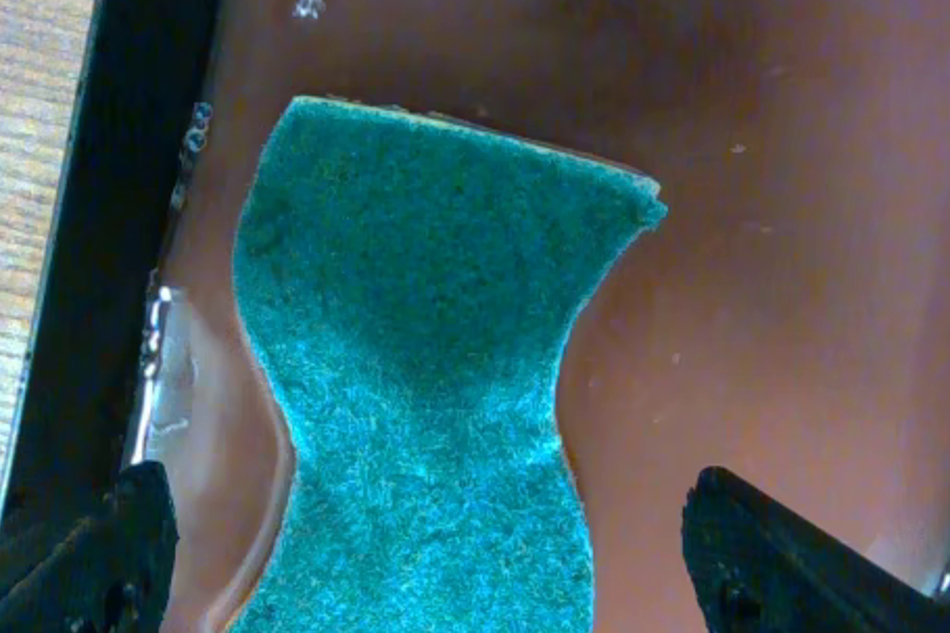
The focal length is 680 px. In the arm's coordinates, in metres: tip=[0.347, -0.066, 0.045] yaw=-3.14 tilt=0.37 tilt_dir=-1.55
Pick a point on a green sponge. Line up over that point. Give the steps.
Green sponge: pixel (433, 239)
Where the gripper would land: (427, 435)
Gap right in the picture: about 0.001 m
Gap up in the picture: about 0.036 m
Picture right, in the arm's axes = (cos(yaw), sin(yaw)) = (cos(-3.14), sin(-3.14)) = (-1.000, -0.002)
Picture up, in the arm's axes = (-sin(yaw), cos(yaw)) = (0.002, -1.000)
Move = gap right * picture right + gap up * picture up = 0.001 * (-1.000, -0.002) + 0.036 * (0.002, -1.000) = (-0.001, -0.036) m
Goal = tip + move = (0.347, -0.066) + (-0.001, -0.036) = (0.346, -0.102) m
Distance to move = sqrt((-0.001)^2 + (-0.036)^2) = 0.036 m
Lined up before the move (within 0.02 m)? 0.036 >= 0.02, so no
